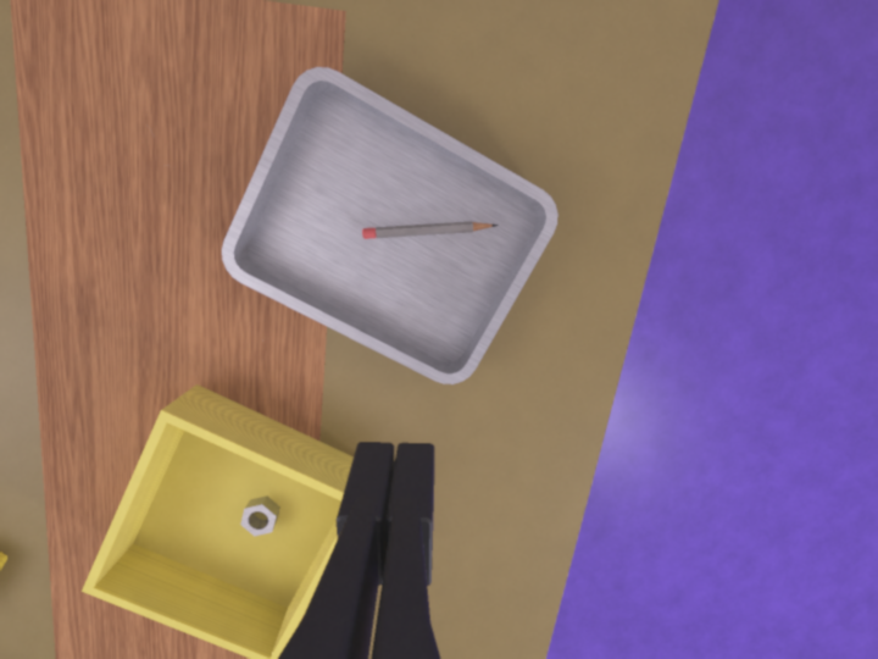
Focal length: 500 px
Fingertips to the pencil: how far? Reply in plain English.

About 267 millimeters from the pencil.

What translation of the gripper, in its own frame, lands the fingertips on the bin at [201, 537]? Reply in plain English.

It needs 193 millimeters to the left, 245 millimeters down and 226 millimeters forward.

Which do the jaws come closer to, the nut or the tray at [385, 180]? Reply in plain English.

Should be the tray.

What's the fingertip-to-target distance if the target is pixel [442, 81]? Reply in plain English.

I'd put it at 314 millimeters.

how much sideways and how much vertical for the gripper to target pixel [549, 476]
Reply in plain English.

It needs 100 millimeters to the right and 198 millimeters down.

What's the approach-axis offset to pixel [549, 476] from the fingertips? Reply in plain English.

It's 249 millimeters.

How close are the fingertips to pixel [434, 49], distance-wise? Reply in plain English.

About 324 millimeters straight-line.

